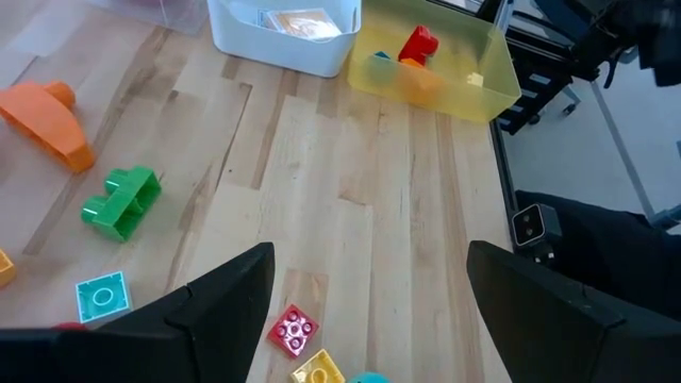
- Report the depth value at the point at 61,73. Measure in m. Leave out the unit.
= 0.382
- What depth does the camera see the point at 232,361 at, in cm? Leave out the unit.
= 7.6
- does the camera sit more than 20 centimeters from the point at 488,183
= yes
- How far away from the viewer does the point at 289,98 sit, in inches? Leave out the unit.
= 18.0
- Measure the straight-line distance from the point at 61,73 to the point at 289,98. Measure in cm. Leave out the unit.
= 25.7
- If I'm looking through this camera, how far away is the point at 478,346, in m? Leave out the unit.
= 0.353
